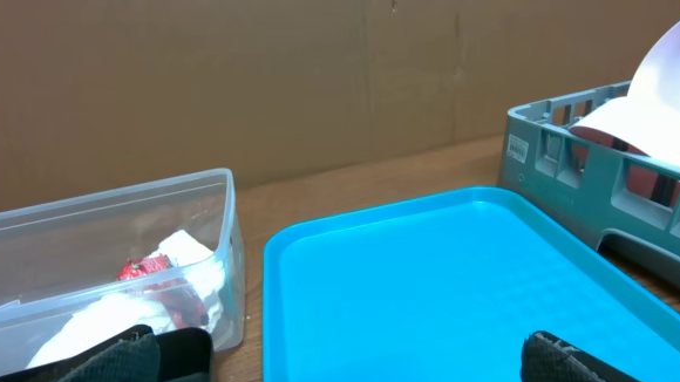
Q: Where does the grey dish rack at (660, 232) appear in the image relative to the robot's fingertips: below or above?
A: In the image, the grey dish rack at (660, 232) is above the robot's fingertips.
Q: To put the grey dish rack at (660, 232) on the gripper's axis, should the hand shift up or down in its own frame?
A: In the tool frame, pointing straight at the grey dish rack at (660, 232) requires the gripper to move down.
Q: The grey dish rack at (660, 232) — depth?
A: The grey dish rack is at a depth of 0.304m.
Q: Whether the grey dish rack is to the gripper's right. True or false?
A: True.
